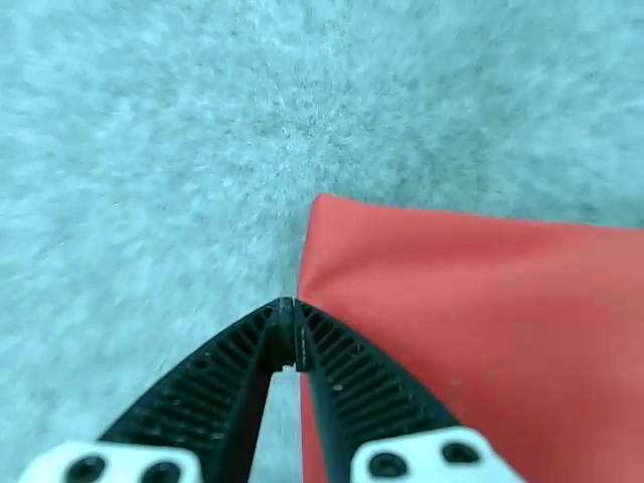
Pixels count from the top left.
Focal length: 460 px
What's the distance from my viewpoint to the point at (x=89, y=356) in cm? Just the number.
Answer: 14.7
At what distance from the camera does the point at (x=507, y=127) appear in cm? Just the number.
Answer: 15.2
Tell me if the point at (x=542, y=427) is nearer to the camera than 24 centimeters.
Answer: yes
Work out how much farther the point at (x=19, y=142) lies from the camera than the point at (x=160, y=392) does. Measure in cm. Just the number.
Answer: 5.5
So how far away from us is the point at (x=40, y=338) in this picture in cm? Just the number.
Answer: 14.6
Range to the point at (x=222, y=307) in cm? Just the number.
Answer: 14.9
